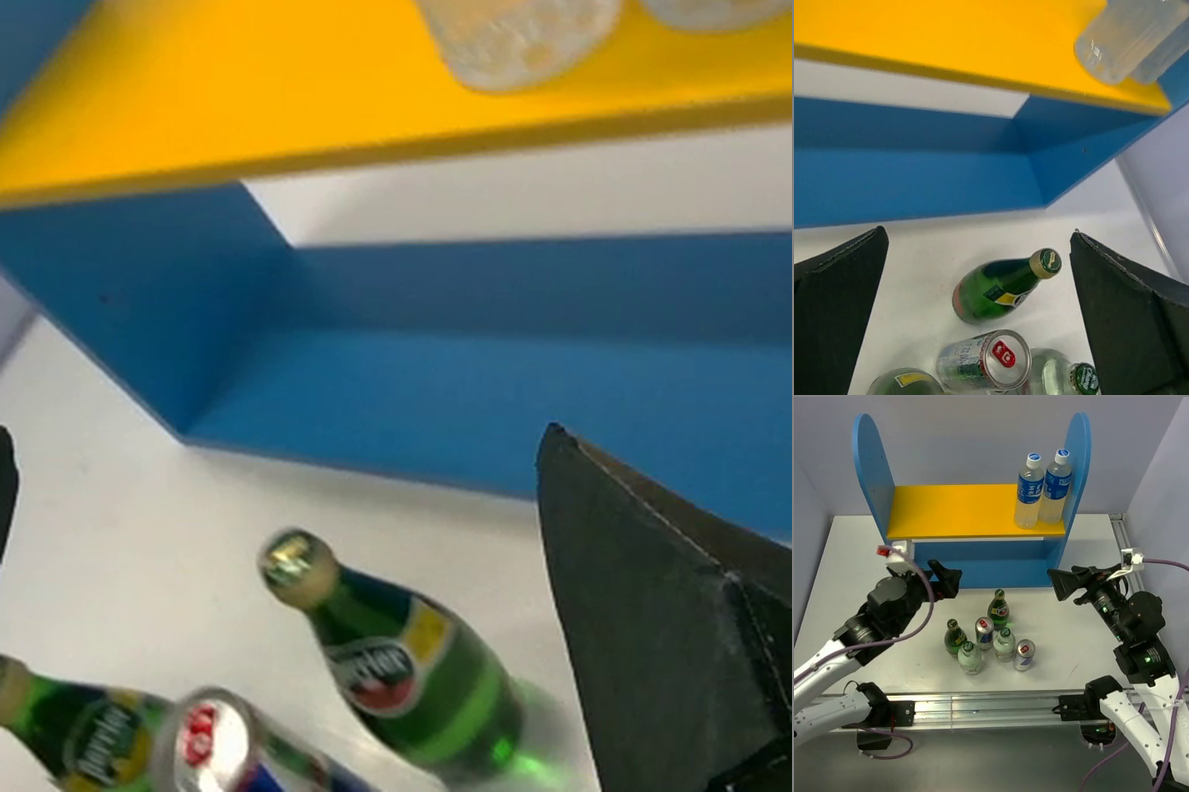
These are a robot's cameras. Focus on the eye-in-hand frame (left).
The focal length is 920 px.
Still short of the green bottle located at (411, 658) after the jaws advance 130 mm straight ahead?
no
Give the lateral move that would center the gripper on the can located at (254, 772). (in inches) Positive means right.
-0.6
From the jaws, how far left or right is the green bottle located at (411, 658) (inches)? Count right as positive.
+2.0
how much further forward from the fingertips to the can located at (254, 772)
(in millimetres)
20
